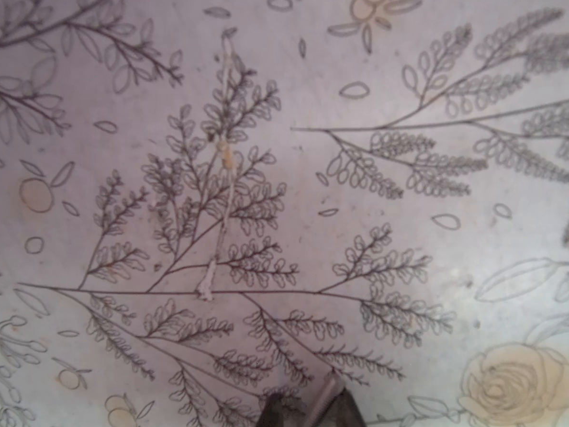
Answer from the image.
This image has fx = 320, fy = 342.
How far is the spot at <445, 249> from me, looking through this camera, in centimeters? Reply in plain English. The spot at <445, 249> has a depth from the camera of 7.9 centimeters.
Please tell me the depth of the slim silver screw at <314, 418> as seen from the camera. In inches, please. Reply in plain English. Looking through the camera, the slim silver screw at <314, 418> is about 3.8 inches away.
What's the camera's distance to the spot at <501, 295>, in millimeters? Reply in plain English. In this image, the depth of the spot at <501, 295> is roughly 79 millimeters.
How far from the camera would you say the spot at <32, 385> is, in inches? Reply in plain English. Relative to the camera, the spot at <32, 385> sits at a depth of 4.4 inches.
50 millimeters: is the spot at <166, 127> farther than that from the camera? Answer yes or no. yes
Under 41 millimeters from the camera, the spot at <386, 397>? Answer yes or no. no
